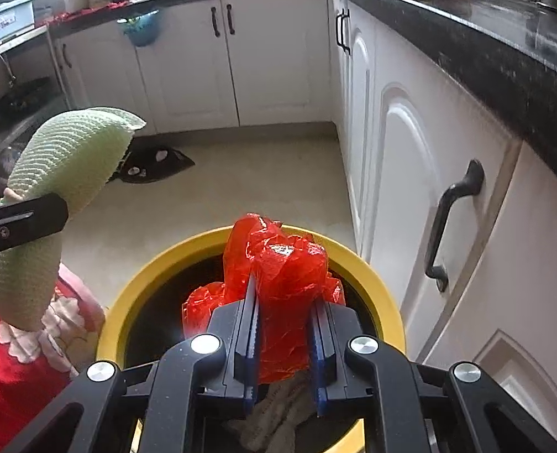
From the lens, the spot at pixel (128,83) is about 133 centimeters away.
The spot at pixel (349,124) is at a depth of 94 centimeters.
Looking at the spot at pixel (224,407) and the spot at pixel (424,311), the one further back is the spot at pixel (424,311).
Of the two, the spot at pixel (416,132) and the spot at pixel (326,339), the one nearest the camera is the spot at pixel (326,339).
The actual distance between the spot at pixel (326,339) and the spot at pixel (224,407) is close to 3 centimeters.
